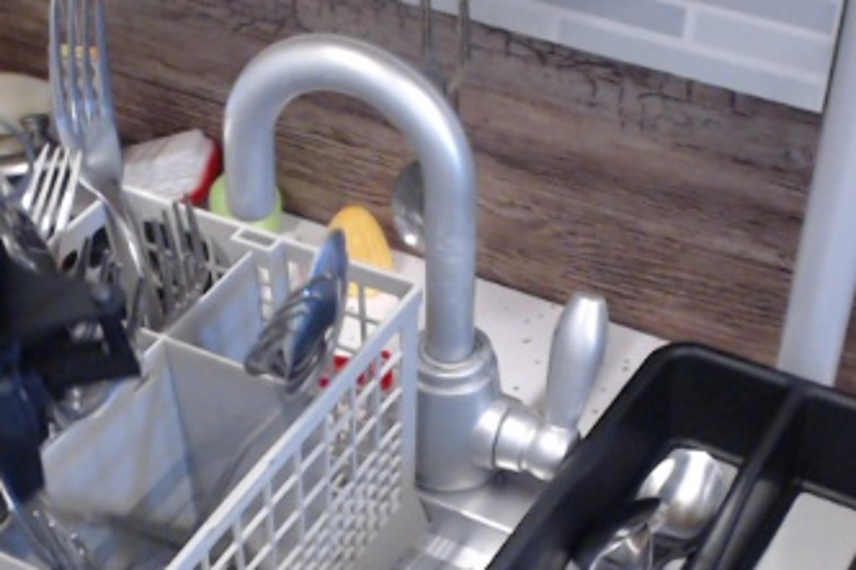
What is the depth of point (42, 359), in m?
0.45
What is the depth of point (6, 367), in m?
0.44
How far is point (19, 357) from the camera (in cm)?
44.4
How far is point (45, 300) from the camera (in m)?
0.44
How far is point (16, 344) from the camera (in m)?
0.44
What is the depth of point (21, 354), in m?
0.45
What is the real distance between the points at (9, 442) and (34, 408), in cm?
1.4
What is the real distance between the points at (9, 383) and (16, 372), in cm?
0.4
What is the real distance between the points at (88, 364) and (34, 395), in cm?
1.9
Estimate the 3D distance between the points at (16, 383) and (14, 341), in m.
0.01
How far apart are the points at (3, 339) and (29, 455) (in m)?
0.04
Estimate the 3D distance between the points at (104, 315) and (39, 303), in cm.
1.9
